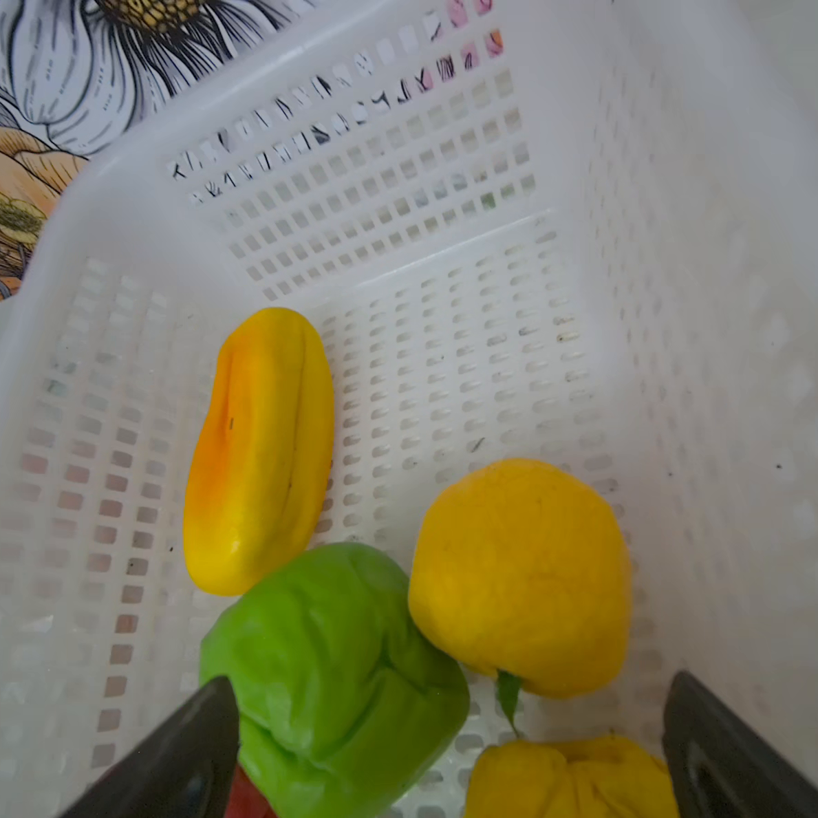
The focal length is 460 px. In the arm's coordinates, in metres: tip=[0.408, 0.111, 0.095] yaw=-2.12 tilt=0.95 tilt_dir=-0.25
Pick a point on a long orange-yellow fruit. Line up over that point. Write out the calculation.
Long orange-yellow fruit: pixel (261, 452)
Going straight down, the gripper lands at: (494, 693)
Error right in the image ≈ -0.094 m
Error up in the image ≈ 0.079 m
Image right, in the arm's axes = (cos(yaw), sin(yaw)) = (cos(-2.12), sin(-2.12)) = (-0.522, -0.853)
Image up, in the arm's axes = (-sin(yaw), cos(yaw)) = (0.853, -0.522)
Move = error right × image right + error up × image up = -0.094 × (-0.522, -0.853) + 0.079 × (0.853, -0.522) = (0.116, 0.039) m
New position = tip + move = (0.408, 0.111) + (0.116, 0.039) = (0.524, 0.150) m
Length of the move = √(0.116² + 0.039²) = 0.122 m
Lined up already (within 0.02 m)? 0.122 ≥ 0.02, so no
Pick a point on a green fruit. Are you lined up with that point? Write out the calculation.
Green fruit: pixel (330, 679)
Going straight down, the gripper lands at: (494, 693)
Error right in the image ≈ -0.039 m
Error up in the image ≈ 0.003 m
Image right, in the arm's axes = (cos(yaw), sin(yaw)) = (cos(-2.12), sin(-2.12)) = (-0.522, -0.853)
Image up, in the arm's axes = (-sin(yaw), cos(yaw)) = (0.853, -0.522)
Move = error right × image right + error up × image up = -0.039 × (-0.522, -0.853) + 0.003 × (0.853, -0.522) = (0.023, 0.032) m
New position = tip + move = (0.408, 0.111) + (0.023, 0.032) = (0.431, 0.143) m
Length of the move = √(0.023² + 0.032²) = 0.039 m
Lined up (within 0.02 m)? 0.039 ≥ 0.02, so no
